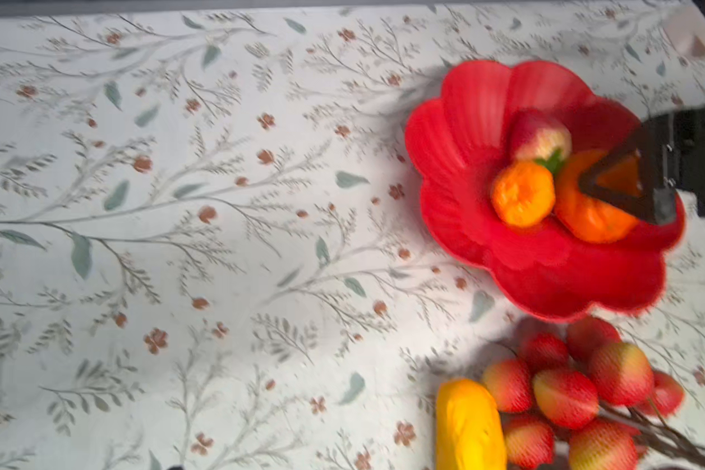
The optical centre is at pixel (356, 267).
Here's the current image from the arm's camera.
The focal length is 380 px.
Estimate the offset from the camera to the small yellow tube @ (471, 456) in m, expressed along x right, y down, z forward.
[0.073, 0.112, 0.244]
